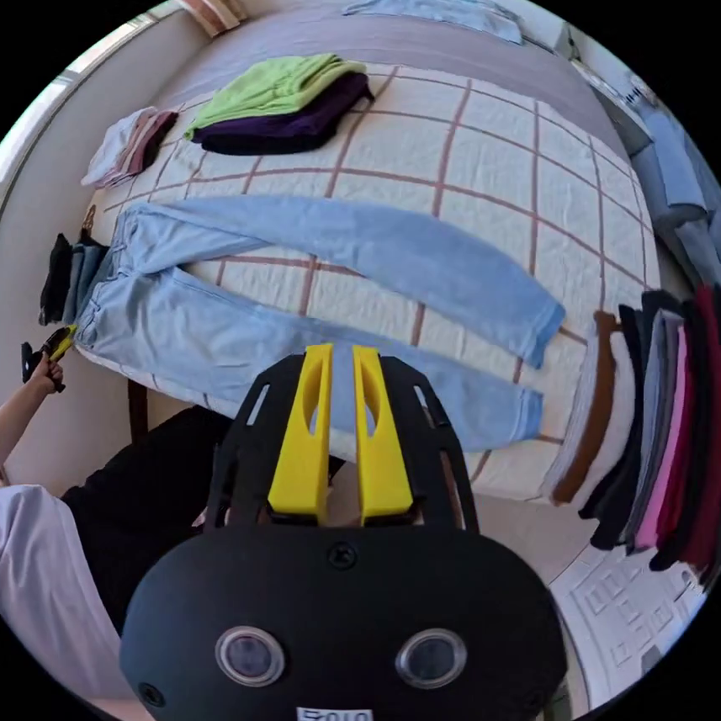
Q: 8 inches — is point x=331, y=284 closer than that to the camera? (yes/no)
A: no
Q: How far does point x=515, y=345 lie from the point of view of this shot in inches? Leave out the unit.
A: 14.1
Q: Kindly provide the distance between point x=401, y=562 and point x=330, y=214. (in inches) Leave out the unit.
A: 17.5
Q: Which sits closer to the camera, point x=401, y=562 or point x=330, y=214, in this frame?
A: point x=401, y=562
